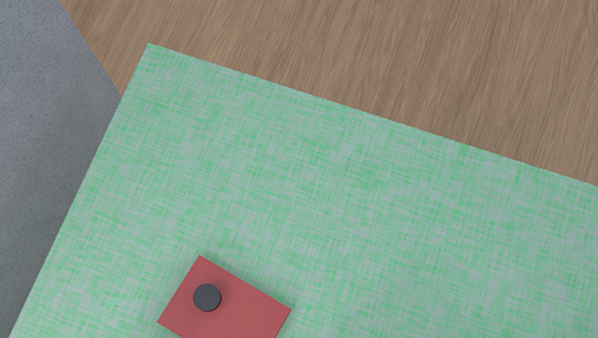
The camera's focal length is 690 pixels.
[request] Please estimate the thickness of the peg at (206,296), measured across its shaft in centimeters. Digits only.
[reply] 3
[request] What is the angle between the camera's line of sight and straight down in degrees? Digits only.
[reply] 18
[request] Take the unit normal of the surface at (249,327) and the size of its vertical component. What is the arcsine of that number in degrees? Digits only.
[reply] 90
